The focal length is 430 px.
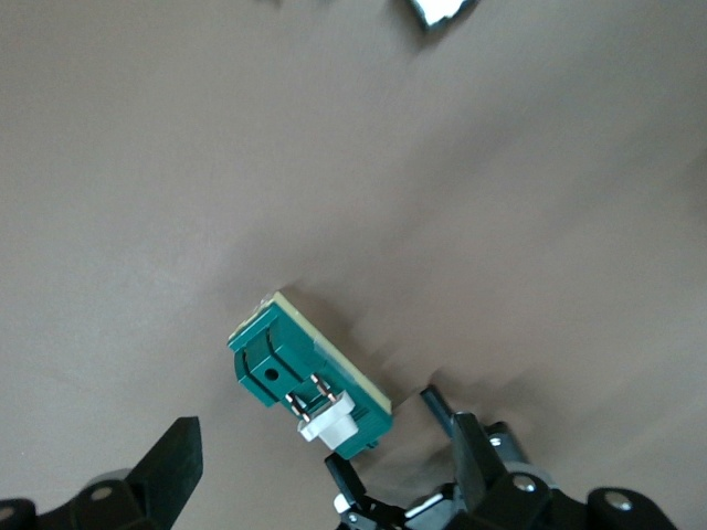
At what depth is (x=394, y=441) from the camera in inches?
12.75

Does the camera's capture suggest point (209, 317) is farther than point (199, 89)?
Yes

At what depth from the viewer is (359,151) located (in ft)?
0.859

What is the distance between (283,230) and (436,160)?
106 mm

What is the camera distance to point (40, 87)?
0.845ft

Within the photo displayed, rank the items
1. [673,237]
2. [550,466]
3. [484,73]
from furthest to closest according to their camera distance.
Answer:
1. [550,466]
2. [673,237]
3. [484,73]

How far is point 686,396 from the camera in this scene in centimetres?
30.5

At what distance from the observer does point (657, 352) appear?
29.5cm

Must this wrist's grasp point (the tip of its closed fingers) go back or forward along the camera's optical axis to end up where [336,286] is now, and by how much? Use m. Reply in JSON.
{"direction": "forward", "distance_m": 0.124}

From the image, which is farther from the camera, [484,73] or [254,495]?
[254,495]

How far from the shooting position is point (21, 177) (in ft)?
0.898

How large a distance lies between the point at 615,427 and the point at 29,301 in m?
0.435

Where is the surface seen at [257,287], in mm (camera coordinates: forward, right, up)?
(290, -67, -14)

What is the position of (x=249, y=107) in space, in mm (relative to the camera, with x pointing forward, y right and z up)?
(256, -65, 96)

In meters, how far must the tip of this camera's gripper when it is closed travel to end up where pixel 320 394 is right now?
0.116

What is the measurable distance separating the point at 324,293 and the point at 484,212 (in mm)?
117

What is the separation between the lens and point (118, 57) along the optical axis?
0.251 meters

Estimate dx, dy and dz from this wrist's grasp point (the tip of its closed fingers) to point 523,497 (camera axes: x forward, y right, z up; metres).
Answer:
(-0.065, 0.050, 0.006)

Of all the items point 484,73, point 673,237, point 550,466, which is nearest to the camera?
point 484,73

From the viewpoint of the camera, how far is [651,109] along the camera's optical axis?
249 mm

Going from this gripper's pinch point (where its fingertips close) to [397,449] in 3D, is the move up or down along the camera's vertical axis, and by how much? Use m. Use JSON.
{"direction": "down", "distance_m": 0.081}

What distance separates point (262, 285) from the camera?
11.41 inches

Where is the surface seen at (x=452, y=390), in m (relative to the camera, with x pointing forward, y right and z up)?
(0.309, 0.070, -0.089)

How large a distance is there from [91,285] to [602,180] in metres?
0.344

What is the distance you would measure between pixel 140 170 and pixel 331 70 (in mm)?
136

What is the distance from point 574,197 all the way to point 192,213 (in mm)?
243

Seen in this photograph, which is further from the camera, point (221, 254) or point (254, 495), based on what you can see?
point (254, 495)
